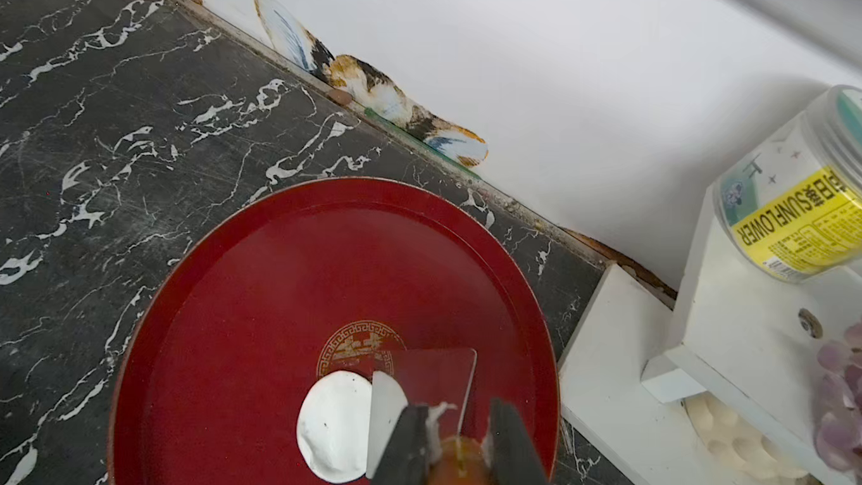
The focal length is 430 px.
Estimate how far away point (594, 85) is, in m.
0.366
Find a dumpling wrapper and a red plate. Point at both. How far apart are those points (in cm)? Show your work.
Dumpling wrapper: pixel (330, 423), depth ~ 30.3 cm
Red plate: pixel (239, 311), depth ~ 32.8 cm
Difference across the image ~ 10.3 cm
Depth difference = 32.8 - 30.3 = 2.5 cm
Total distance = sqrt(difference across the image**2 + depth difference**2) = sqrt(10.3**2 + 2.5**2) = 10.6 cm
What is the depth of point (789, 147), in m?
0.255
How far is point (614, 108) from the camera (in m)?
0.372
